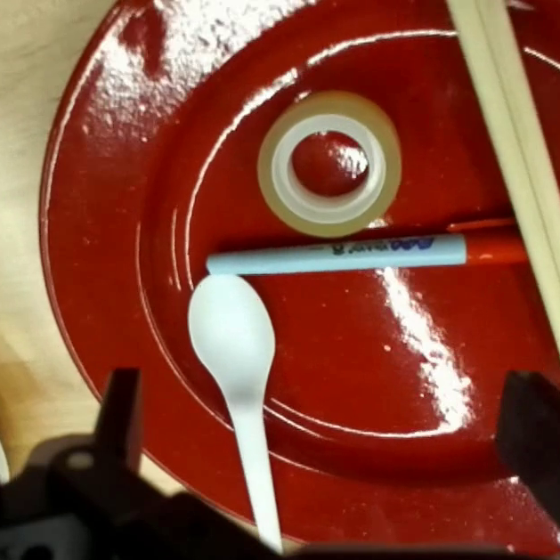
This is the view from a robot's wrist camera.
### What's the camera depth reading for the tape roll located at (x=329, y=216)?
22.2cm

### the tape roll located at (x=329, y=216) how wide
4.6cm

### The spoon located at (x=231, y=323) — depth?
25.6cm

